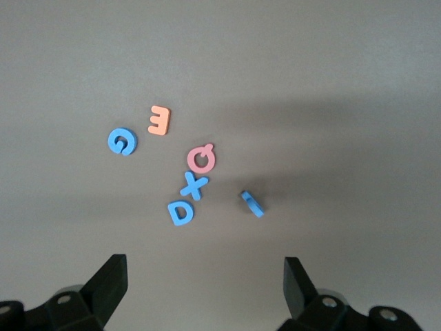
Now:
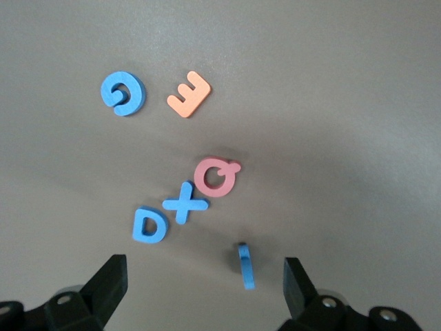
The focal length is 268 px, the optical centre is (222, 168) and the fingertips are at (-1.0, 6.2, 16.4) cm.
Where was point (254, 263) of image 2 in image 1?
[257, 199]
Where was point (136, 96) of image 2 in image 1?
[130, 138]
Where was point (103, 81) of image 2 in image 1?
[107, 140]
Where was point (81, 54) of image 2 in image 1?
[87, 133]
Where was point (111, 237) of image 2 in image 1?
[162, 232]
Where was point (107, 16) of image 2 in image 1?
[90, 103]
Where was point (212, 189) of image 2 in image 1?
[204, 167]
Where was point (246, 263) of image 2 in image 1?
[251, 201]
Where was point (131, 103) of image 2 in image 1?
[129, 144]
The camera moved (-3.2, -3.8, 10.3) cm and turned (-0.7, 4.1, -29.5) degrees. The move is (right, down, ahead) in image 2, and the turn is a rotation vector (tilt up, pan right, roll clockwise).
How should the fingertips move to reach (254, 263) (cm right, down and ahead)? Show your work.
In image 1: (257, 199)
Lens distortion: small
Corrected for the turn = (257, 199) rotated by (0.7, -4.1, 29.5) degrees = (220, 204)
Shift in y = 204 - 263 = -59 px
Pixels from centre = 204 - 168 = 36 px
Depth = (focal length · move down - pixels from centre · move ahead) / shift = (268 · (-3.8) - 36 · 10.3) / (-59) = (-1018.4 - 370.8) / (-59) = -1389.2 / (-59) = 23.5 cm
Right of the camera ≈ 2.9 cm
Down from the camera ≈ 8.5 cm
From the fingertips = (right, down, depth) - fingertips = (2.9, 8.5, 23.5) - (-1.0, 6.2, 16.4) = (3.9, 2.3, 7.1) cm
Would closing now pinch that exact spot? no
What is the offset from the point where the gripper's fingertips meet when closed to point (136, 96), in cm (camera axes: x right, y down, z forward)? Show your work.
In image 1: (130, 138)
Lens distortion: small
Corrected for the turn = (130, 138) rotated by (0.7, -4.1, 29.5) degrees = (137, 87)
Shift in y = 87 - 96 = -9 px, too small to triangulate
Depth ≈ 20.2 cm
Right of the camera = (x - centre x) · depth / focal length = (136 - 222) · 20.2 / 268 = -6.5 cm
Down from the camera = (y - centre y) · depth / focal length = (96 - 168) · 20.2 / 268 = -5.4 cm
From the fingertips = (right, down, depth) - fingertips = (-6.5, -5.4, 20.2) - (-1.0, 6.2, 16.4) = (-5.5, -11.6, 3.8) cm
Would closing now pinch that exact spot? no
